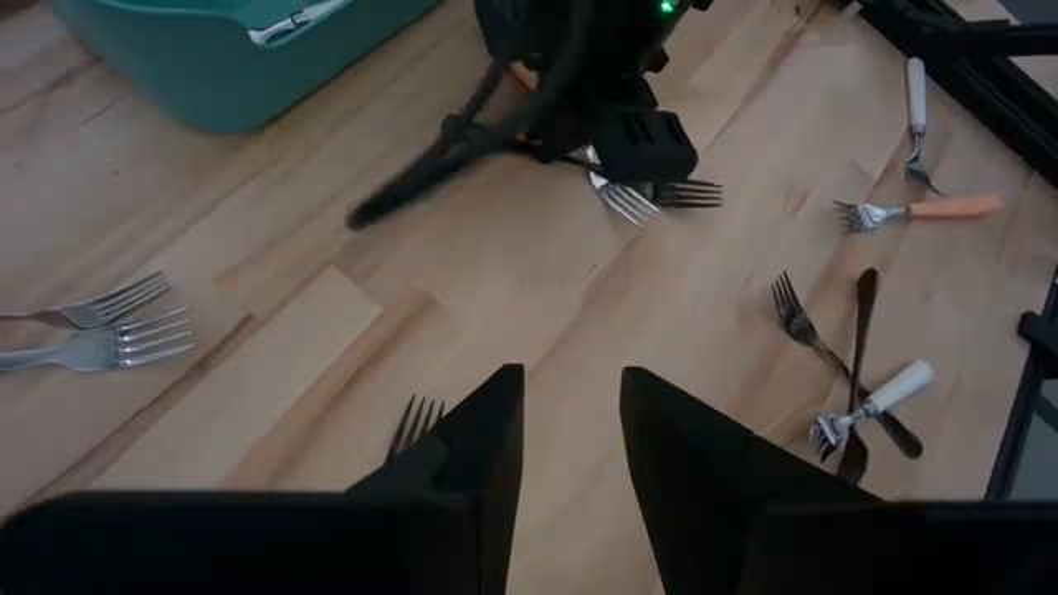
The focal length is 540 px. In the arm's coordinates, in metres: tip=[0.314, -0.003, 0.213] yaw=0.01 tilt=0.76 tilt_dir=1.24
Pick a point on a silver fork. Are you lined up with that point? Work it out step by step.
Silver fork: at (625, 202)
Going straight down, the gripper lands at: (434, 467)
Gap right in the image: about 0.126 m
Gap up in the image: about 0.188 m
Image right, in the arm's axes = (cos(yaw), sin(yaw)) = (cos(0.01), sin(0.01)) = (1.000, 0.010)
Image up, in the arm's axes = (-sin(yaw), cos(yaw)) = (-0.010, 1.000)
Move = gap right * image right + gap up * image up = 0.126 * (1.000, 0.010) + 0.188 * (-0.010, 1.000) = (0.124, 0.189) m
Goal = tip + move = (0.314, -0.003) + (0.124, 0.189) = (0.438, 0.186) m
Length of the move = sqrt(0.124^2 + 0.189^2) = 0.226 m
Lined up (within 0.02 m)? 0.226 >= 0.02, so no
